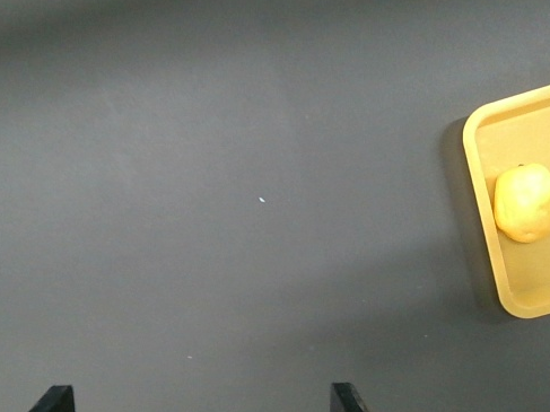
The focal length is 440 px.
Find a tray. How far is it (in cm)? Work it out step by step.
Pixel: (540, 124)
Endpoints: (526, 93), (526, 317)
Apparent size = 317 - 93 = 224 px
Physical size ≈ 26.7 cm
Depth = focal length * physical size / apparent size = 440 * 26.7 / 224 = 52.4 cm
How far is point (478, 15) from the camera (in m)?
0.517
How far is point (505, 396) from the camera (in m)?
0.570
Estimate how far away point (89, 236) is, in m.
0.564
